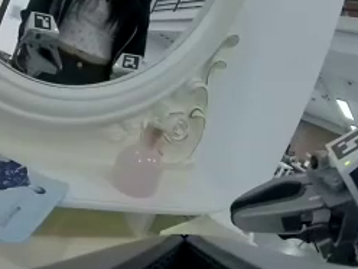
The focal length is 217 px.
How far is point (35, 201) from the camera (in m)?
0.19
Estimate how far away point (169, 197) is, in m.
0.35
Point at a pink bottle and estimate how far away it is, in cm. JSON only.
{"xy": [140, 165], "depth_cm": 31.0}
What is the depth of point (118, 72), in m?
0.34
